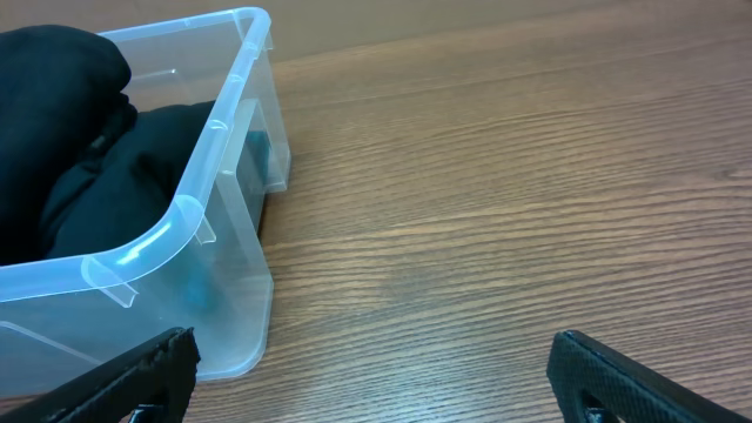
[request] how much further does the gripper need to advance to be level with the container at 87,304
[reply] Close to 0.054 m.
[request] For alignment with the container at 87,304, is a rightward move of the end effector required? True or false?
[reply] False
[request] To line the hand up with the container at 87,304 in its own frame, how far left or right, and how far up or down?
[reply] You'd move 0.119 m to the left and 0.030 m down.
